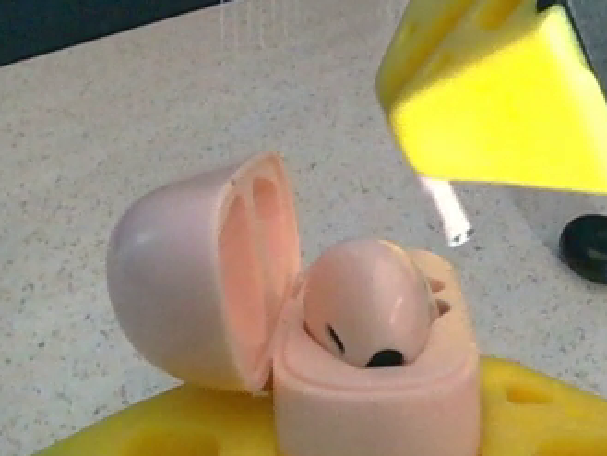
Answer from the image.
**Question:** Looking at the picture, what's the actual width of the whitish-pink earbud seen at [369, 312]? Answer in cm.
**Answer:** 1.3

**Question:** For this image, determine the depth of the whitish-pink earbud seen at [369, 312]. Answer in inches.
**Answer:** 2.6

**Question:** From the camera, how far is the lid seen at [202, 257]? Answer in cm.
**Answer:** 6.2

